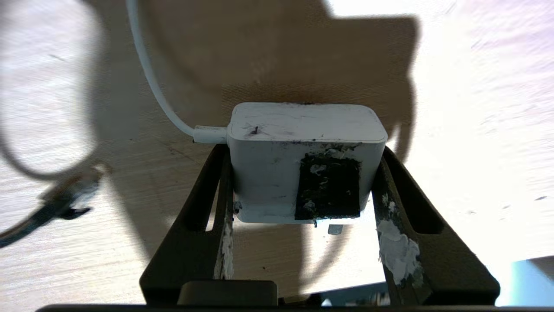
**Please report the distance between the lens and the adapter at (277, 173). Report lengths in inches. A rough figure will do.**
~4 inches

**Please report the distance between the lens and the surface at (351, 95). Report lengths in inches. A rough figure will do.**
~5 inches

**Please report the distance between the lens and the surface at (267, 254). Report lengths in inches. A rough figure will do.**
~8 inches

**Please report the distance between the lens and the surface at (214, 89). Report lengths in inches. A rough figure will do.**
~5 inches

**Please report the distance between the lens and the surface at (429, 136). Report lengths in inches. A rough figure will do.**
~6 inches

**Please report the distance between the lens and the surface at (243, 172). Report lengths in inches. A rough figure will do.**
~4 inches

